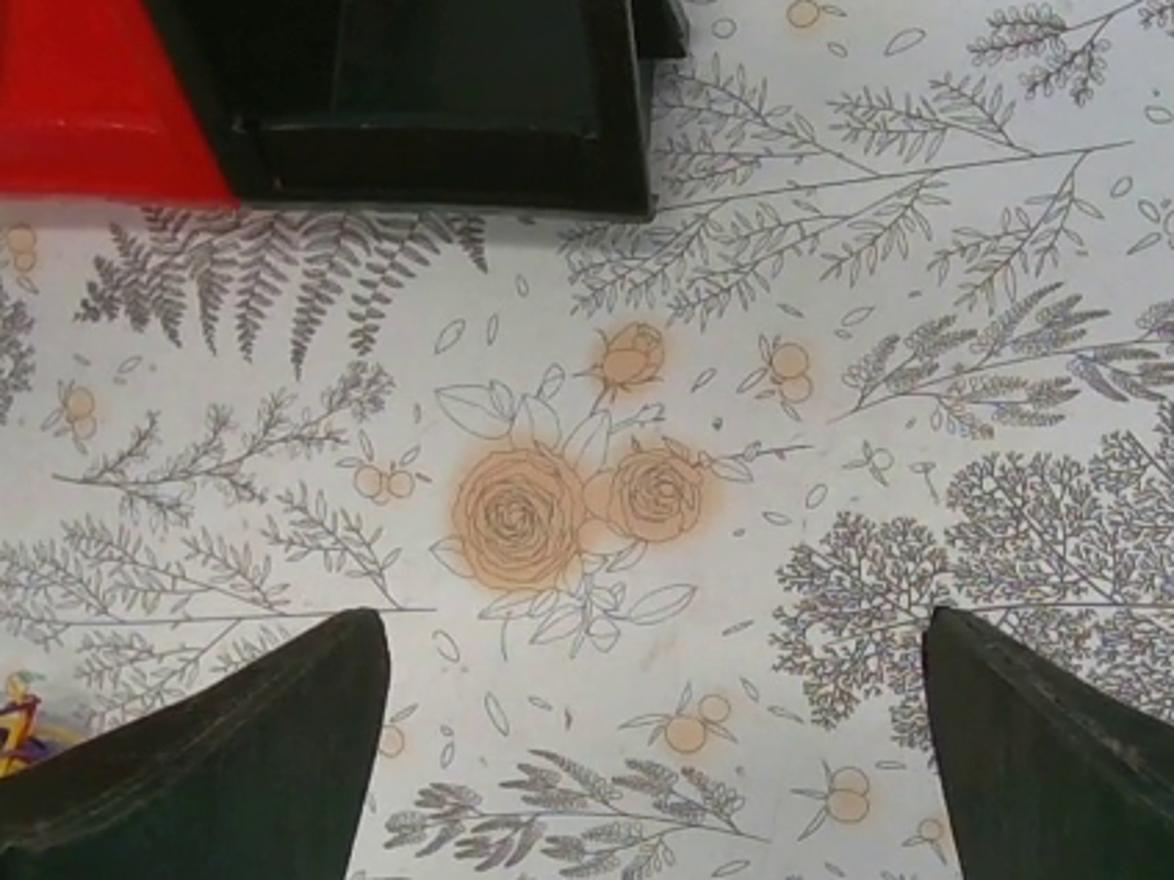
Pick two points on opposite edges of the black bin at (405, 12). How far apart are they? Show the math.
Actual span ≈ 13.0 cm
Opposite edges: (156, 19), (682, 19)
Span in pixels = 682 - 156 = 526 px
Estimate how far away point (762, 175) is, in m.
0.302
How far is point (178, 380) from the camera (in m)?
0.340
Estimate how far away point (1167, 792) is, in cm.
8.4
